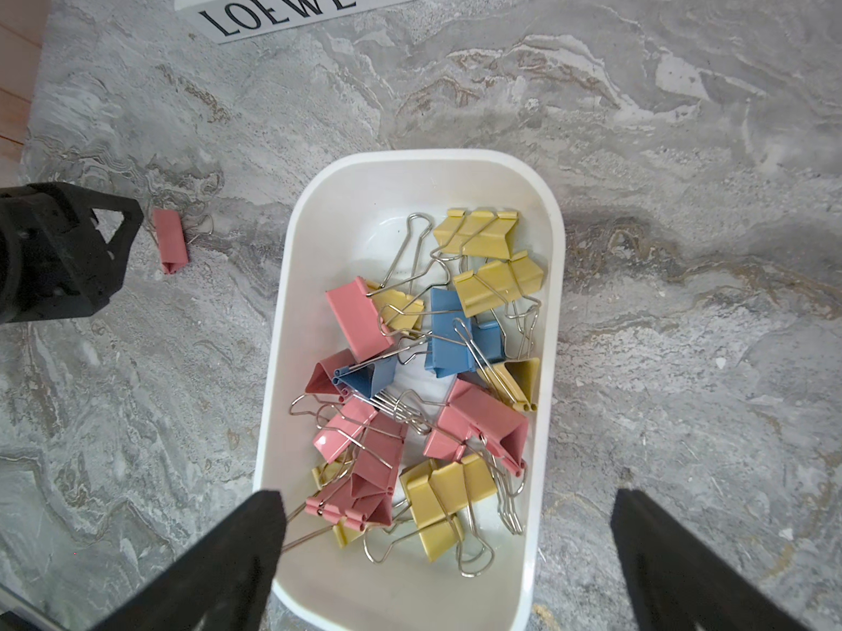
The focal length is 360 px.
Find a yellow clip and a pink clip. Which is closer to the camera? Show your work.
Yellow clip: at (477, 233), depth ≈ 22.7 cm
Pink clip: at (174, 258), depth ≈ 32.6 cm
Depths: 22.7 < 32.6
Closer to the camera: yellow clip
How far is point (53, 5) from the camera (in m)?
0.43
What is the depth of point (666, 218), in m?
0.22
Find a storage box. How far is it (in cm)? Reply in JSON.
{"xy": [235, 11], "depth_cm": 30.8}
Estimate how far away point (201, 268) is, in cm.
32.8
